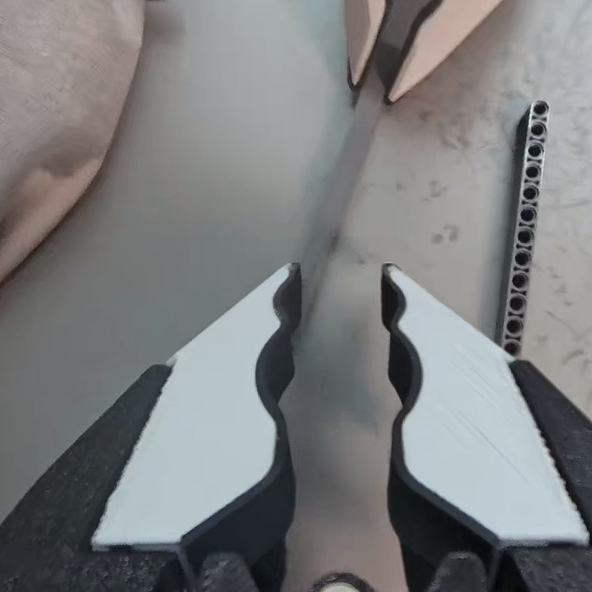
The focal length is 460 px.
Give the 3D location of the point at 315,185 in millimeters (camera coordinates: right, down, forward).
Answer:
(9, -40, 172)

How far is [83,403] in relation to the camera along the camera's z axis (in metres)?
0.167

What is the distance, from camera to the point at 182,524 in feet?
0.213

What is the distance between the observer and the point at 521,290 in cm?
15.2

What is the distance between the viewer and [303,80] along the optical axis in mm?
179

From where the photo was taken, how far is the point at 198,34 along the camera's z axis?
0.185 m

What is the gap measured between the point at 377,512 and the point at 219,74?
170 millimetres

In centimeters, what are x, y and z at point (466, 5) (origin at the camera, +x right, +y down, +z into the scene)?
(5.3, -8.8, 13.9)

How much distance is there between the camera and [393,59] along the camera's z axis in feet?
0.581

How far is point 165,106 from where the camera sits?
7.15 inches

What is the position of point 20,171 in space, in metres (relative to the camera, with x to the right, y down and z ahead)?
(-0.084, -0.038, 0.156)

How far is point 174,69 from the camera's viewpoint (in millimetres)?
184

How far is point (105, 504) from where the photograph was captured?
0.069m
